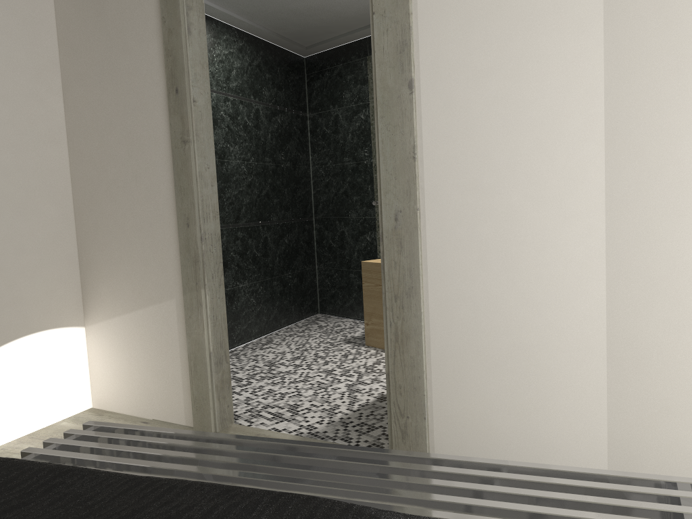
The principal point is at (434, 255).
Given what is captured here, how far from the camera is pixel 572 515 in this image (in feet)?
4.13

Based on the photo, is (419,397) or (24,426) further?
(24,426)

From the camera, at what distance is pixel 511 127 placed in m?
2.39

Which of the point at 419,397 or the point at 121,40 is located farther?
the point at 121,40

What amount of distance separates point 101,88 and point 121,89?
0.18m

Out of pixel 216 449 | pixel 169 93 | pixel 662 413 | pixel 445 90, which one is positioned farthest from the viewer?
pixel 169 93

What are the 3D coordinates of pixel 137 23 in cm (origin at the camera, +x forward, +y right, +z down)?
(321, -161, -125)

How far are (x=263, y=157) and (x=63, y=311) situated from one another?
2479 millimetres

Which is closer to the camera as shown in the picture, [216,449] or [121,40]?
[216,449]

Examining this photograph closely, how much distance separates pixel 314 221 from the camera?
6.52 meters

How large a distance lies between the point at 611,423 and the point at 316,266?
4683 millimetres

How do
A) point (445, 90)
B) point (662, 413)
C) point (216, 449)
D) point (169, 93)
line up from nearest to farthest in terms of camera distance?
point (216, 449)
point (662, 413)
point (445, 90)
point (169, 93)

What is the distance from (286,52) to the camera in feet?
19.7

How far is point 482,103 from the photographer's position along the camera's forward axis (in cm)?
241

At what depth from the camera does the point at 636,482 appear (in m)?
1.41

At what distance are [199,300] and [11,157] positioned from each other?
1315 millimetres

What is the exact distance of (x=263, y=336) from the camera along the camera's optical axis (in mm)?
5557

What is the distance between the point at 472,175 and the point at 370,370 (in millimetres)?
2297

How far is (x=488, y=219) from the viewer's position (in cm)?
246

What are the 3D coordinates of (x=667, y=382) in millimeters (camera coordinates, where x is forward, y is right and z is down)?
(2281, 899, 491)

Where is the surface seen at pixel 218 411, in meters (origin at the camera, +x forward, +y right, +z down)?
(3.25, -1.19, 0.86)

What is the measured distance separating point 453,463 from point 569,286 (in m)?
1.07

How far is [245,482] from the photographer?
1.49m
